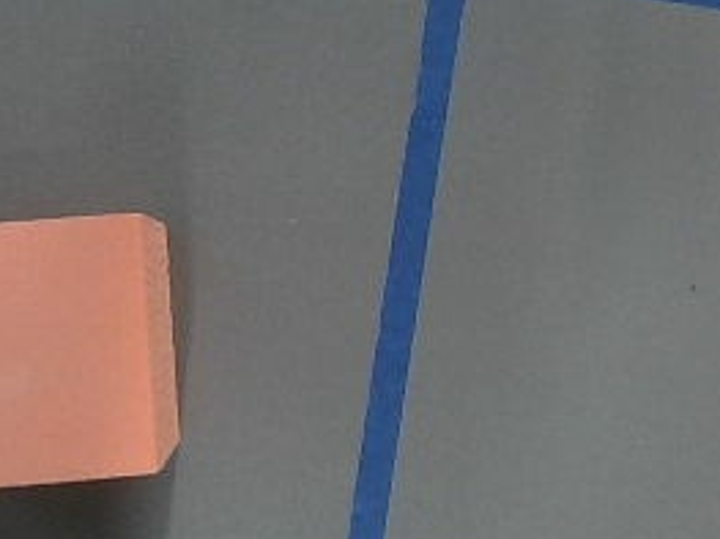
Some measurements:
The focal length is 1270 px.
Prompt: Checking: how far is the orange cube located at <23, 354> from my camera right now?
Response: 29.0 centimetres

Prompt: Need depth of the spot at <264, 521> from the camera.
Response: 35.4 centimetres

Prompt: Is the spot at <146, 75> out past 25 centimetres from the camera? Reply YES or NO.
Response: YES

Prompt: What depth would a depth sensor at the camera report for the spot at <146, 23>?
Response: 35.3 centimetres

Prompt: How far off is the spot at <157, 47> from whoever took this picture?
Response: 35.3 centimetres

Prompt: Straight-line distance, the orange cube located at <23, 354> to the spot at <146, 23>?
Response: 10.9 centimetres

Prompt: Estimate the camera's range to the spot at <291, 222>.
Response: 35.5 centimetres

